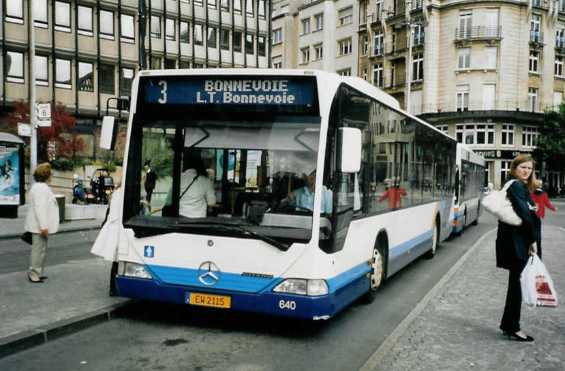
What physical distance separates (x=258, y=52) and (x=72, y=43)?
1860cm

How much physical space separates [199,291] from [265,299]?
0.73 metres

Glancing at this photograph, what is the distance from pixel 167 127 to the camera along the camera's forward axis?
6.30m

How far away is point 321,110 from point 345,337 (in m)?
2.44

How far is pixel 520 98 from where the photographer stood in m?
51.8

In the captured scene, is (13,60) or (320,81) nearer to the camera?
(320,81)

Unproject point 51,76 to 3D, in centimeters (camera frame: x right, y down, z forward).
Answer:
(-1555, -732, 3893)

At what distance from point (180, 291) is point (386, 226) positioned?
3.44m

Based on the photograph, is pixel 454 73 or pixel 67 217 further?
pixel 454 73

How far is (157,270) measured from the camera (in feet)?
20.2

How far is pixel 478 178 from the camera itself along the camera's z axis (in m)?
22.5

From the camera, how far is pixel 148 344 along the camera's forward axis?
226 inches

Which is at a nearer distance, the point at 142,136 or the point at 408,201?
the point at 142,136

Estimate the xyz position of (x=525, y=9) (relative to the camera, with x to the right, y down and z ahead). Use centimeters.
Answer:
(2157, -1560, 5142)

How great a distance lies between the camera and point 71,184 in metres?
32.3

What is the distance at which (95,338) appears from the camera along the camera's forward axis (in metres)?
5.90

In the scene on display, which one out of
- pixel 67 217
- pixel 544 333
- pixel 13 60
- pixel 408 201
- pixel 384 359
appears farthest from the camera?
pixel 13 60

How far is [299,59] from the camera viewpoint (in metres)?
68.9

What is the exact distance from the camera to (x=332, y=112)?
5.89 meters

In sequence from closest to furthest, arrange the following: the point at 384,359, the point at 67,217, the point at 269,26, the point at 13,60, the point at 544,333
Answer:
the point at 384,359 < the point at 544,333 < the point at 67,217 < the point at 13,60 < the point at 269,26

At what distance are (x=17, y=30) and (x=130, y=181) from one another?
35114mm

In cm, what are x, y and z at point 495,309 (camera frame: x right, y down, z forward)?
(264, 153, 717)

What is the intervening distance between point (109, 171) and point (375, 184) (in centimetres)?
2802
